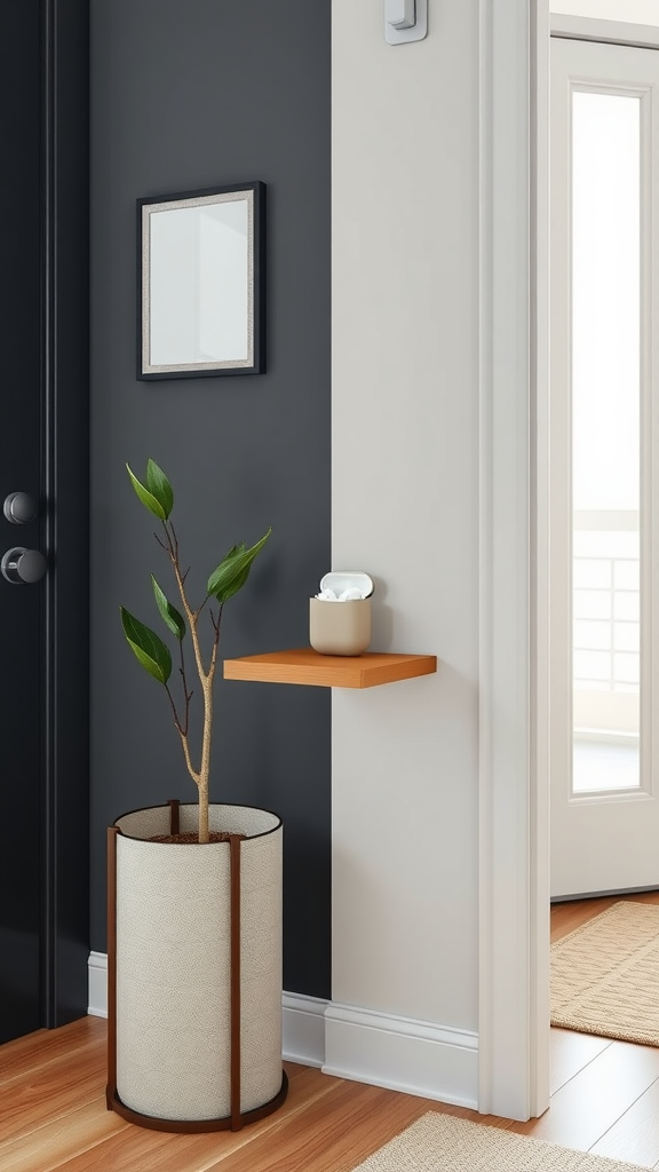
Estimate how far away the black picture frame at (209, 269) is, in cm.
232.4
